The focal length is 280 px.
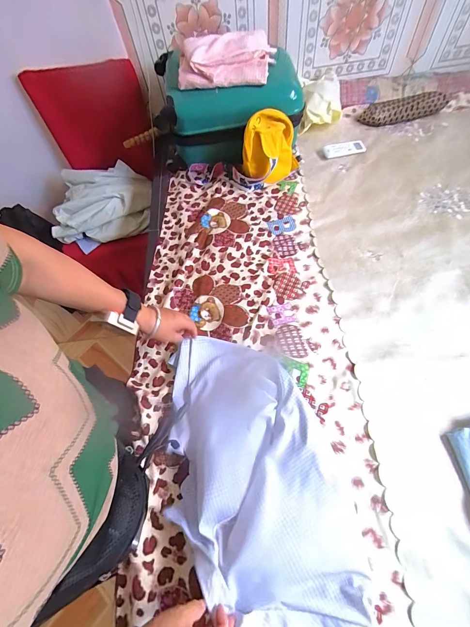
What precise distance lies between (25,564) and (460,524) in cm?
59.6

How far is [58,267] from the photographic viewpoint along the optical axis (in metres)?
0.381

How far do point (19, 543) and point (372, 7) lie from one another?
146.5cm

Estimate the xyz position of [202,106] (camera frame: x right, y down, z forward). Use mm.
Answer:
(-92, -579, 785)

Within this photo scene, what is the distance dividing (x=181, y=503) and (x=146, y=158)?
1.149m

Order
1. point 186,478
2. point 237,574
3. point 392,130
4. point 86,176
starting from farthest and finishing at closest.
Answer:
point 86,176, point 392,130, point 186,478, point 237,574

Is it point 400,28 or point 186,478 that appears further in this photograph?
point 400,28

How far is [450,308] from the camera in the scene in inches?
24.84

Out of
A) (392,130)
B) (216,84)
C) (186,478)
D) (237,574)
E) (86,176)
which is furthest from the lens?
(86,176)

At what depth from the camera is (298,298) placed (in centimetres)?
66.7

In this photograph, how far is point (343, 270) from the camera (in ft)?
2.326

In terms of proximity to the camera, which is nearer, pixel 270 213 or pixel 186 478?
pixel 186 478

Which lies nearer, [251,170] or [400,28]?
[251,170]

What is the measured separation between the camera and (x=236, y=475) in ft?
1.594

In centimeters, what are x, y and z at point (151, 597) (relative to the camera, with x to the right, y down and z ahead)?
(-13.3, 45.4, 44.9)

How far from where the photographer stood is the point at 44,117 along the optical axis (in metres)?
1.051

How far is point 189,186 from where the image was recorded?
2.959ft

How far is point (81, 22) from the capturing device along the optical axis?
0.867 m

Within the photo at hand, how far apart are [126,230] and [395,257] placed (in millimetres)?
909

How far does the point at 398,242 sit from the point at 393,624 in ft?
2.456

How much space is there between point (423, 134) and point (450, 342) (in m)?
0.756

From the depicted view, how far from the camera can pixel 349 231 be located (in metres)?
0.775

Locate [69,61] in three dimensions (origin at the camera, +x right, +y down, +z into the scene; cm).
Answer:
(-56.6, -86.2, 95.9)
